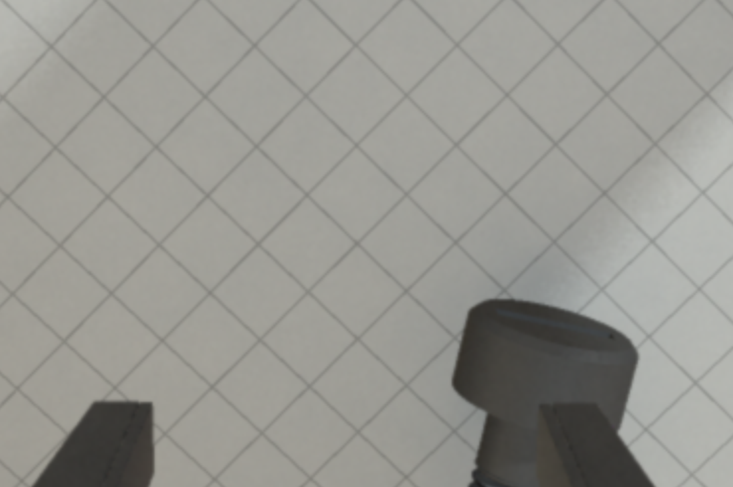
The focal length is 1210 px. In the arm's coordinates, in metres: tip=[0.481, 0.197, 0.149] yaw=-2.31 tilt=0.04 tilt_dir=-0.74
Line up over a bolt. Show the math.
Bolt: pixel (510, 385)
Spot straight below the gripper: (347, 295)
Offset right in the image ≈ 0.027 m
Offset up in the image ≈ -0.008 m
Image right, in the arm's axes = (cos(yaw), sin(yaw)) = (cos(-2.31), sin(-2.31)) = (-0.674, -0.739)
Image up, in the arm's axes = (-sin(yaw), cos(yaw)) = (0.739, -0.674)
Move = offset right × image right + offset up × image up = 0.027 × (-0.674, -0.739) + (-0.008) × (0.739, -0.674) = (-0.024, -0.015) m
New position = tip + move = (0.481, 0.197) + (-0.024, -0.015) = (0.457, 0.182) m
Length of the move = √((-0.024)² + (-0.015)²) = 0.028 m
Already lined up (within 0.02 m)? 0.028 ≥ 0.02, so no
